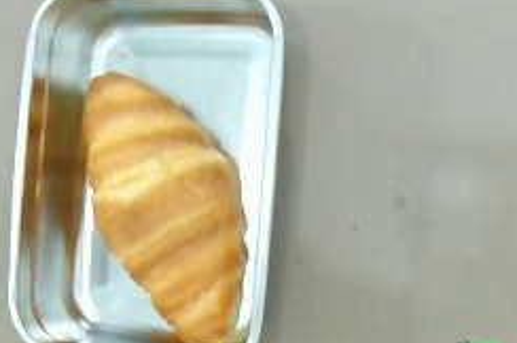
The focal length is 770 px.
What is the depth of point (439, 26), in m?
0.36
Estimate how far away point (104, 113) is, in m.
0.37
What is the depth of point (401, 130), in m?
0.37
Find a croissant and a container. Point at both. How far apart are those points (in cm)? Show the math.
Croissant: pixel (164, 185), depth ≈ 34.9 cm
Container: pixel (202, 41), depth ≈ 39.3 cm
Difference across the image ≈ 7.7 cm
Depth difference = 39.3 − 34.9 = 4.4 cm
Straight-line distance = √(difference across the image² + depth difference²) = √(7.7² + 4.4²) = 8.9 cm
